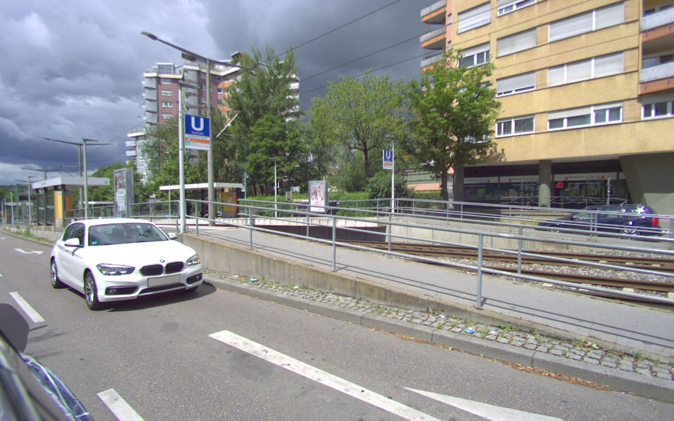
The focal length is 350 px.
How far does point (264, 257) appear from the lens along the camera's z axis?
6.80 m

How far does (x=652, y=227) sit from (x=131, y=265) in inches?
580

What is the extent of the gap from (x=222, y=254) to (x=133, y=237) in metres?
1.81

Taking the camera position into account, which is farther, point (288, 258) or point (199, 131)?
point (199, 131)

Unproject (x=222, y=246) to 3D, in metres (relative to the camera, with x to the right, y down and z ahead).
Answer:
(-2.61, 0.79, 7.92)

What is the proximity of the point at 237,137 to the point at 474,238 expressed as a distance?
43644 millimetres

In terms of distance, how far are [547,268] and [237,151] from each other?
5291cm

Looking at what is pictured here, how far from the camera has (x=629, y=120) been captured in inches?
791

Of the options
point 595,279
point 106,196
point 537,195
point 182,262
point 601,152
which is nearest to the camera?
point 182,262

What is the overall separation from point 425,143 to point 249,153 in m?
41.5

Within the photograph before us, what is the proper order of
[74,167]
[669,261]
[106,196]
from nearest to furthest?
[669,261] → [74,167] → [106,196]

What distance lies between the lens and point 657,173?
20.2 m

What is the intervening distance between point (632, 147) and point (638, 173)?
1.92 meters

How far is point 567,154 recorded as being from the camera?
22.2 m

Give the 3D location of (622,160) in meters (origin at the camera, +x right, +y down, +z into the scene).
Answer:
(17.42, -2.99, 21.68)

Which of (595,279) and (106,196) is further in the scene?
(106,196)

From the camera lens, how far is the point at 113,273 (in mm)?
5475

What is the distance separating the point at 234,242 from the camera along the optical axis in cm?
832

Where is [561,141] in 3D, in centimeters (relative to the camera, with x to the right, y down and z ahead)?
(1416, -422, 2232)

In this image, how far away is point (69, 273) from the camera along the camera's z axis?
6252 mm

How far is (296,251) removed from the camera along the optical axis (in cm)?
746

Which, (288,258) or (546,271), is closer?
(288,258)

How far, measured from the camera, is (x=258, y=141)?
54989 mm
